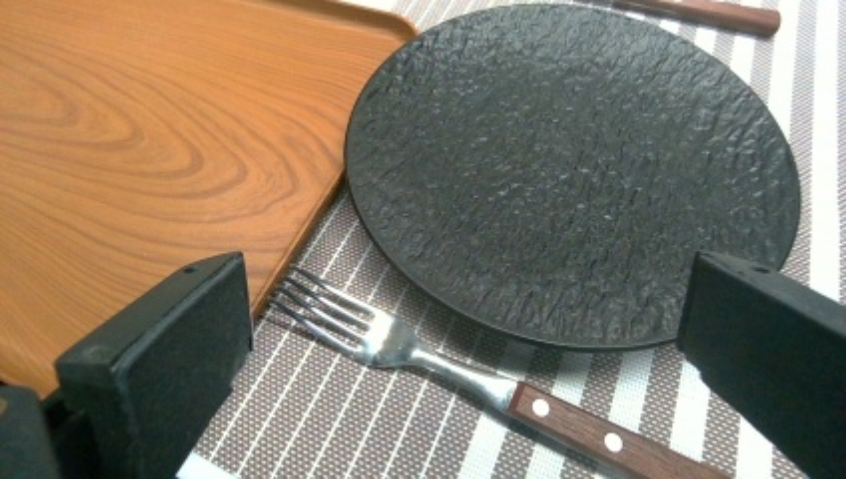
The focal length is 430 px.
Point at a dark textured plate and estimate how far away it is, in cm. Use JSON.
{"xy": [567, 154], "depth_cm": 21.8}
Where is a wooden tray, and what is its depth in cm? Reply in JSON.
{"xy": [178, 100], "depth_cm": 25.8}
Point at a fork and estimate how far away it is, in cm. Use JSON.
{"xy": [348, 324], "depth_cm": 19.1}
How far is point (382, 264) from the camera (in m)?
0.204
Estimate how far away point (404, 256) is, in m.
0.182
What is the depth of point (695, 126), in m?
0.219
